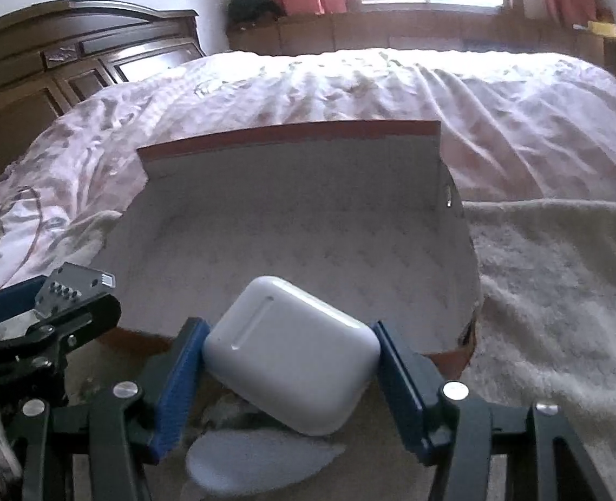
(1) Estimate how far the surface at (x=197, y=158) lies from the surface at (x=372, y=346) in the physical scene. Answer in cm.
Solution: approx. 24.3 cm
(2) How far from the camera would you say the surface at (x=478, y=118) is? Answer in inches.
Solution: approx. 14.4 in
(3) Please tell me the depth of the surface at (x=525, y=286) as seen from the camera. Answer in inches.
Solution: approx. 8.3 in
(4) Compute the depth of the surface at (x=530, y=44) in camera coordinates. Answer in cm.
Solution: approx. 158.9 cm
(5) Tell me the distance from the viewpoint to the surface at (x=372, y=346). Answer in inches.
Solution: approx. 3.9 in
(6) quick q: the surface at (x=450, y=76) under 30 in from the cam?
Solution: yes
